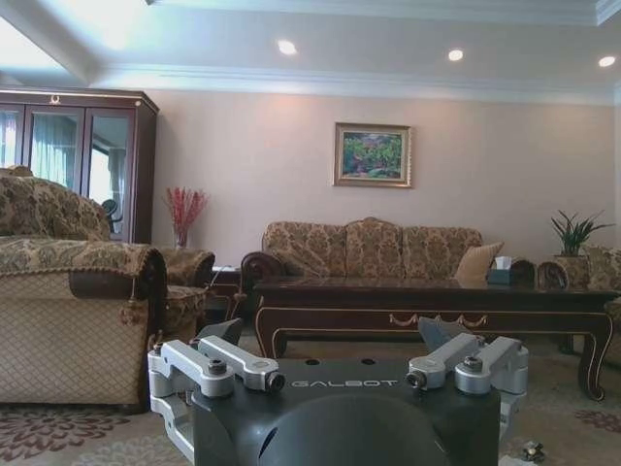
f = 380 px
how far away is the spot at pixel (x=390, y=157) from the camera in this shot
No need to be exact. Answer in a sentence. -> From where the picture was taken, the spot at pixel (x=390, y=157) is about 3.8 metres away.
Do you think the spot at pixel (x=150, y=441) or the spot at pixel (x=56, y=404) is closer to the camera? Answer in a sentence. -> Checking the spot at pixel (x=150, y=441) against the spot at pixel (x=56, y=404), the one with less depth is the spot at pixel (x=150, y=441).
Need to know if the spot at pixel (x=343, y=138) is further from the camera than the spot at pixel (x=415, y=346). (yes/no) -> yes
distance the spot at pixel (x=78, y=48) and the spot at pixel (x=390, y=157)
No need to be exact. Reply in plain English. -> Straight-line distance, the spot at pixel (x=78, y=48) to the spot at pixel (x=390, y=157): 3.1 metres.
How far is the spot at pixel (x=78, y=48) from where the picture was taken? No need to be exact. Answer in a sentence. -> The spot at pixel (x=78, y=48) is at a depth of 3.4 metres.
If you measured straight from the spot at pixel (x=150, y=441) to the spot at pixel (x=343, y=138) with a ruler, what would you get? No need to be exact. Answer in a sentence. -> The straight-line distance between the spot at pixel (x=150, y=441) and the spot at pixel (x=343, y=138) is 3.1 metres.
